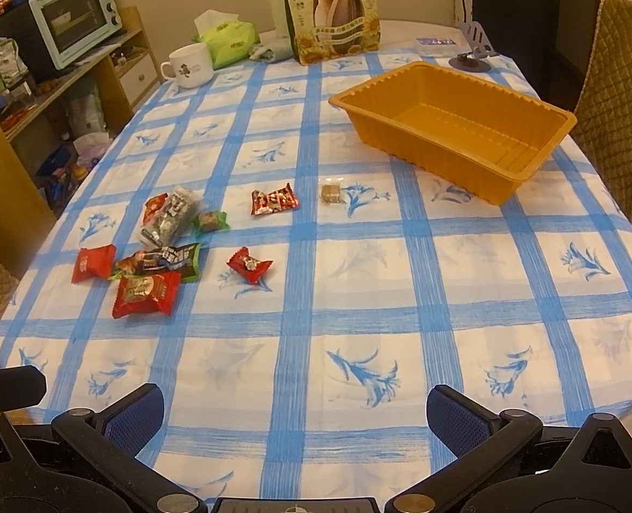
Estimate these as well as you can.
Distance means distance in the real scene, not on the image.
spatial distance the spot at <373, 490> to the spot at <578, 350>	213 mm
spatial distance the spot at <549, 183> to the spot at <449, 358>	290 mm
spatial distance the spot at <284, 115> to the spot at <279, 389>	457 mm
the spot at <284, 115> z-depth	623 mm
the spot at <578, 350> distance to camera	294 mm
